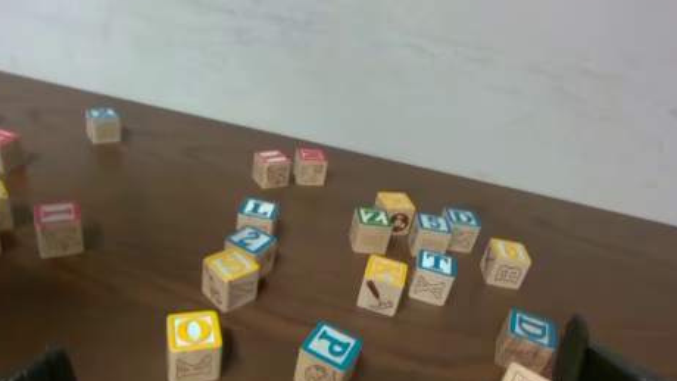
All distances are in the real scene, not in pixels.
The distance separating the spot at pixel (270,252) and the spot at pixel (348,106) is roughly 0.293 metres.
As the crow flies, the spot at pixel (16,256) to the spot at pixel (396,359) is 0.286 metres.
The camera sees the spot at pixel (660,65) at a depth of 0.537 metres.
